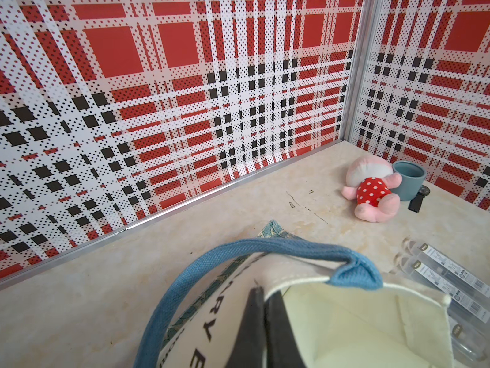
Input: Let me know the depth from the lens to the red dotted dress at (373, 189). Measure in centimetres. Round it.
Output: approximately 48 centimetres
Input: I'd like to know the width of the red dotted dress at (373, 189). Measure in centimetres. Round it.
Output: approximately 7 centimetres
